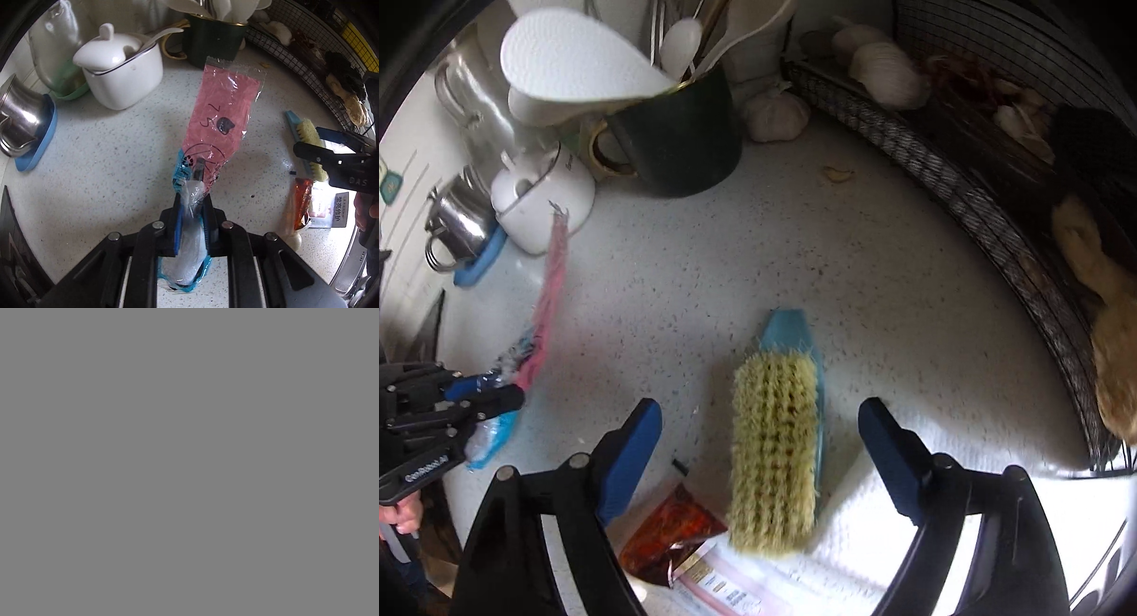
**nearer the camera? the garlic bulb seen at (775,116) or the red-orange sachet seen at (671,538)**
Out of the garlic bulb seen at (775,116) and the red-orange sachet seen at (671,538), closest to the camera is the red-orange sachet.

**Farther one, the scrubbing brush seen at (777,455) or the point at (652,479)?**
Given the scrubbing brush seen at (777,455) and the point at (652,479), the farther one from the lens is the point at (652,479).

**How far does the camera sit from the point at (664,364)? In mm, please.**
The camera sees the point at (664,364) at a depth of 147 millimeters.

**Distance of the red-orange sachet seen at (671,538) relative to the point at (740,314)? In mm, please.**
The 3D distance between the point at (740,314) and the red-orange sachet seen at (671,538) comes to 121 millimeters.

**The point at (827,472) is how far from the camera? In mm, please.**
Relative to the camera, the point at (827,472) sits at a depth of 115 millimeters.

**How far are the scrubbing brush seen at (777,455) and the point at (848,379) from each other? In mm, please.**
The straight-line distance between the scrubbing brush seen at (777,455) and the point at (848,379) is 52 millimeters.

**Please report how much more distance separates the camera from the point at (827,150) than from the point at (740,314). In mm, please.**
The distance from the camera to the point at (827,150) exceeds that to the point at (740,314) by 39 millimeters.

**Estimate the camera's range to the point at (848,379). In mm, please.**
Seen from the camera, the point at (848,379) lies at a depth of 129 millimeters.

